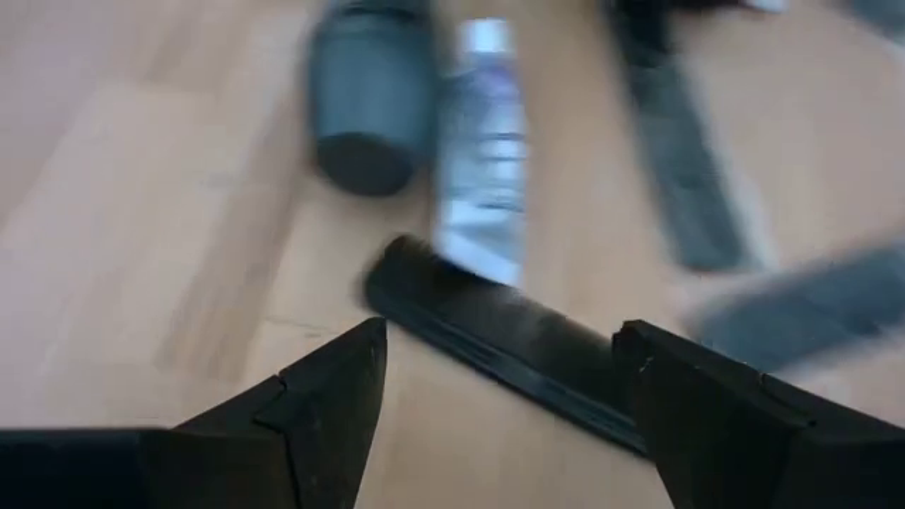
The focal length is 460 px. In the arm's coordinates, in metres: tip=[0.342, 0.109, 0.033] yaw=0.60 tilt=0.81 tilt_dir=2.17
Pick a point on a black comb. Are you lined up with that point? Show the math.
Black comb: pixel (495, 332)
Spot straight below the gripper: (487, 369)
Offset right in the picture ≈ 0.003 m
Offset up in the picture ≈ 0.011 m
Picture right, in the arm's axes = (cos(yaw), sin(yaw)) = (cos(0.60), sin(0.60)) = (0.825, 0.565)
Picture up, in the arm's axes = (-sin(yaw), cos(yaw)) = (-0.565, 0.825)
Move = offset right · picture right + offset up · picture up = 0.003 · (0.825, 0.565) + 0.011 · (-0.565, 0.825) = (-0.004, 0.011) m
Goal = tip + move = (0.342, 0.109) + (-0.004, 0.011) = (0.338, 0.120) m
Distance to move = √((-0.004)² + 0.011²) = 0.012 m
Lined up (within 0.02 m)? 0.012 < 0.02, so yes
